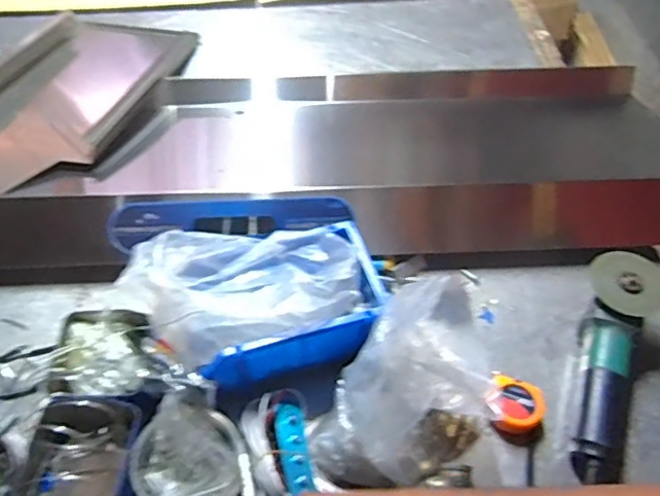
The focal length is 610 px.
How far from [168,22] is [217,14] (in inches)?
4.03

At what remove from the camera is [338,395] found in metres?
0.717

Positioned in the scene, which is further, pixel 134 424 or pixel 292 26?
pixel 292 26

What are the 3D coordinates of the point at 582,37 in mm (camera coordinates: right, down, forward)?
(1038, -865, 2552)

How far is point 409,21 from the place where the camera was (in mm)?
1333

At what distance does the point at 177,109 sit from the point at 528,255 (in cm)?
67.2

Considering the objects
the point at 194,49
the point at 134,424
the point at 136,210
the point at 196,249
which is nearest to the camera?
the point at 134,424

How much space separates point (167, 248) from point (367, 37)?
29.64 inches

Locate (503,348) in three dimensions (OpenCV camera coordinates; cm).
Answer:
(23.9, 13.9, 84.4)

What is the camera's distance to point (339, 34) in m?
1.316

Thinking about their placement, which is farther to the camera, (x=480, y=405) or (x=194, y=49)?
(x=194, y=49)

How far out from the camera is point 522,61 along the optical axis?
1.247m

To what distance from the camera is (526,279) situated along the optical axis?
919 mm

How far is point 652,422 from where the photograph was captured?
0.789 metres

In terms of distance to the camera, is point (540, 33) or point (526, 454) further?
point (540, 33)

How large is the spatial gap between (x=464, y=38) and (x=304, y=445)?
94.6 centimetres

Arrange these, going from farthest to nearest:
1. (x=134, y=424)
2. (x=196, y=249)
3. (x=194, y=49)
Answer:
(x=194, y=49) > (x=196, y=249) > (x=134, y=424)

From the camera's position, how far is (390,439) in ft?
2.077

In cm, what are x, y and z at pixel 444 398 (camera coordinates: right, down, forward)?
(12.7, 16.7, 67.3)

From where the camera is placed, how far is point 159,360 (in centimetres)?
65.8

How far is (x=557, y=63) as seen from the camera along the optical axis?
1254mm

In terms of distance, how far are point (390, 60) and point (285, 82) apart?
0.221 meters

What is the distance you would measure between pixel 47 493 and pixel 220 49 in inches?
35.74
